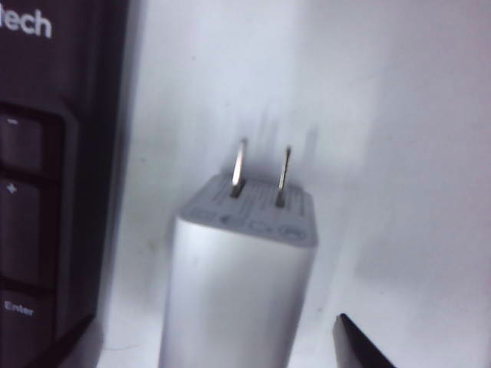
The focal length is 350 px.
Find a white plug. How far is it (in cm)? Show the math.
Location: (246, 238)
Endpoints: (172, 251), (310, 267)
Span in the image = sqrt((310 - 172)^2 + (267 - 251)^2) = 139 px
Real span ≈ 3.1 cm
Depth = focal length * real span / span in the image = 350 * 3.1 / 139 = 7.8 cm
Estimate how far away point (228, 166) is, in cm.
11.4
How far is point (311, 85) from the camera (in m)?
0.105
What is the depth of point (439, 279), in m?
0.117
